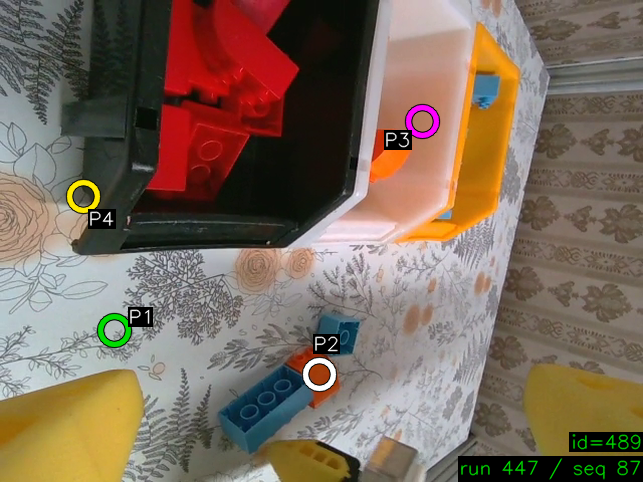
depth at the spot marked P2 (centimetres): 31.6
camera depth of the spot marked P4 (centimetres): 18.7
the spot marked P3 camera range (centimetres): 31.1
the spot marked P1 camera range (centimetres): 20.9
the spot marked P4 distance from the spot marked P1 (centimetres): 7.4
